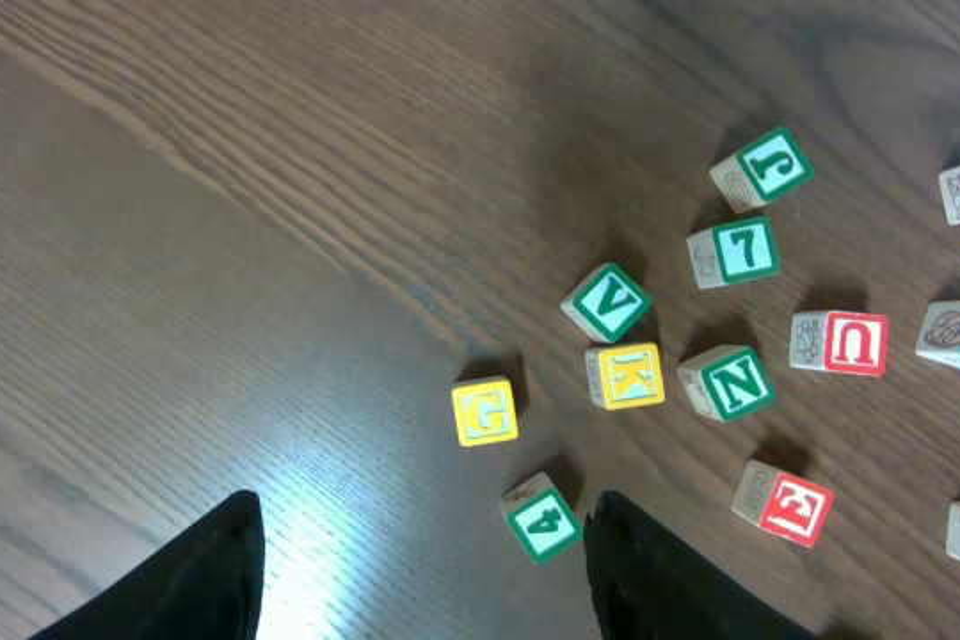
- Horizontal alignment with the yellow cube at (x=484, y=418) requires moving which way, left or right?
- It's right for the yellow cube at (x=484, y=418).
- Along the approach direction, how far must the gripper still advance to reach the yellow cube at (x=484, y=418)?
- It's 0.171 meters.
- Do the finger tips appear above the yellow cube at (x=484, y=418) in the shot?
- No.
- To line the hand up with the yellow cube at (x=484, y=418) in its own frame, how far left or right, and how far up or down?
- The gripper should go 0.033 meters right and 0.101 meters down.
